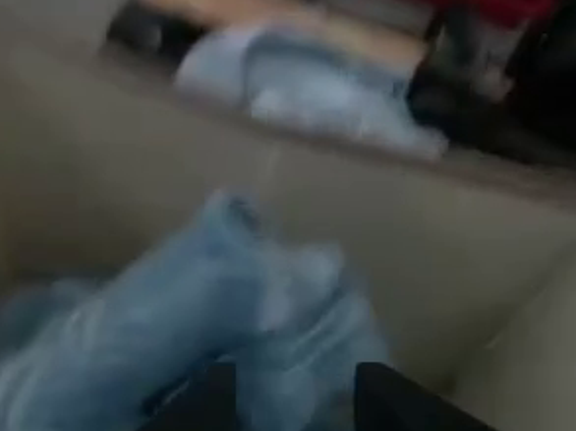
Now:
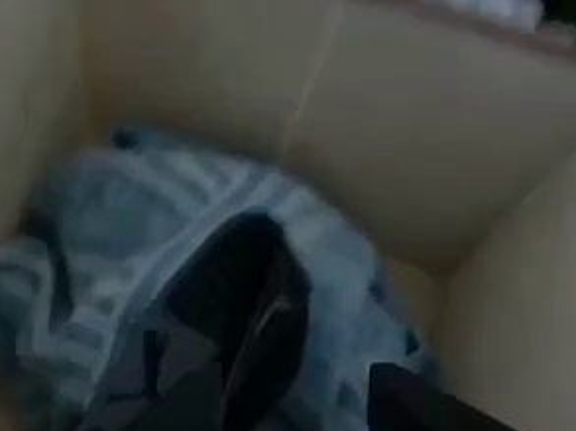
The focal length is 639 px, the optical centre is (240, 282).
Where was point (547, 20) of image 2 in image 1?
[455, 156]
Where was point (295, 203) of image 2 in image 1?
hidden
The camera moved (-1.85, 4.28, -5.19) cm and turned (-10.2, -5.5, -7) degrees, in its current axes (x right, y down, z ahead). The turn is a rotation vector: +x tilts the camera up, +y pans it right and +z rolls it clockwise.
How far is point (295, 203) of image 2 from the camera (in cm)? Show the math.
In image 1: hidden, so can't triangulate
Estimated depth ≈ 29.5 cm
